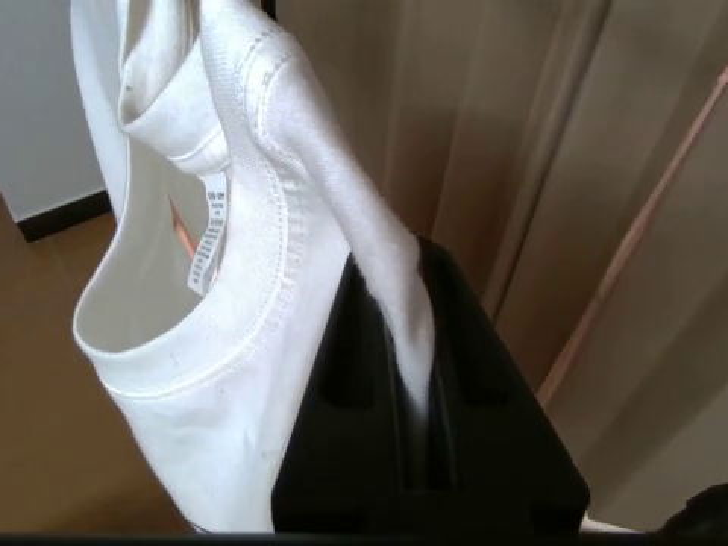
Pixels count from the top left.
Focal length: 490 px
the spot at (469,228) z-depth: 1111 mm
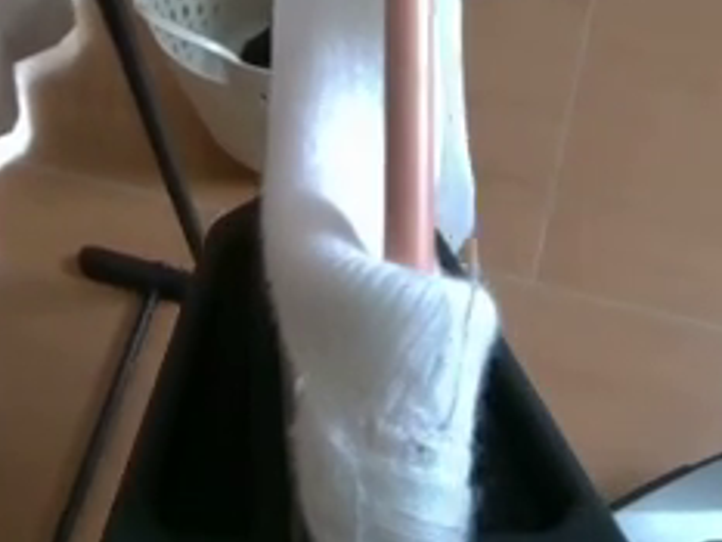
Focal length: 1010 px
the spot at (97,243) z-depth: 1452 mm
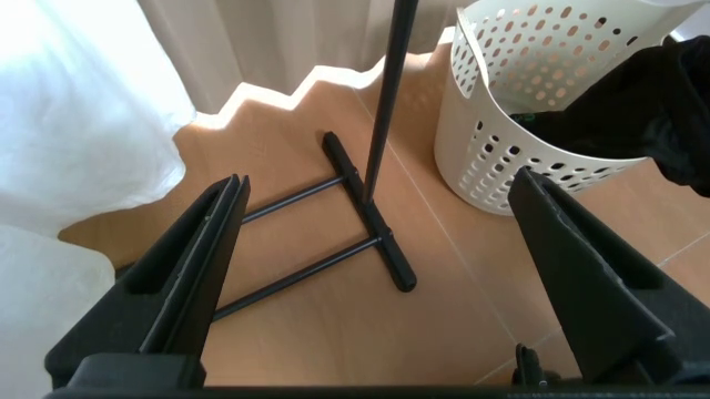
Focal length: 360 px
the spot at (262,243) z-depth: 789 mm
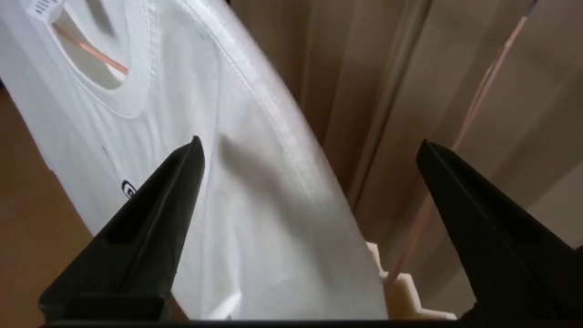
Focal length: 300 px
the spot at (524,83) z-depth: 602 mm
